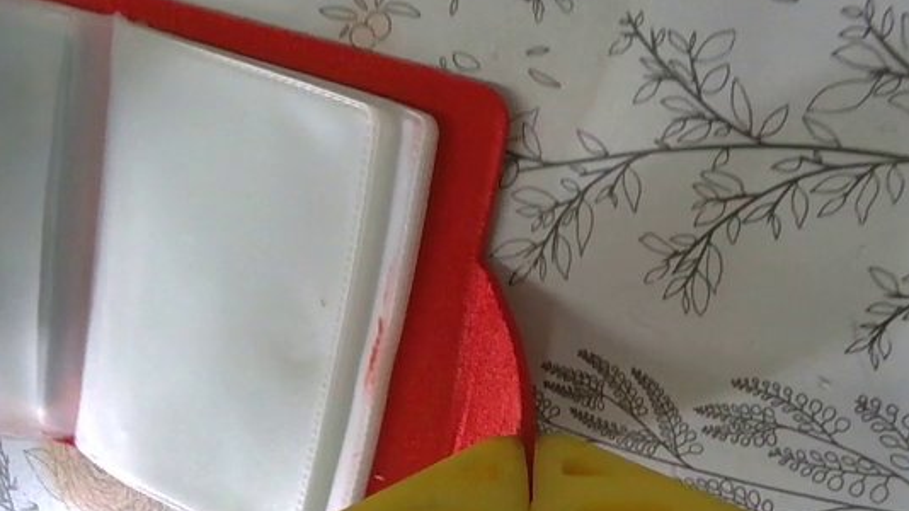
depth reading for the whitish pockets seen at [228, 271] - 5.0 inches.
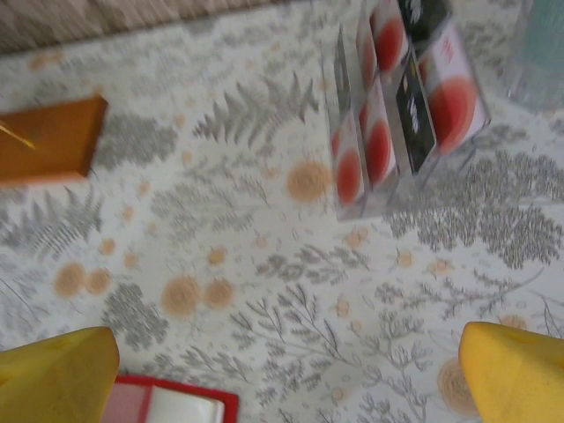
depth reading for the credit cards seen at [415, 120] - 10.1 inches.
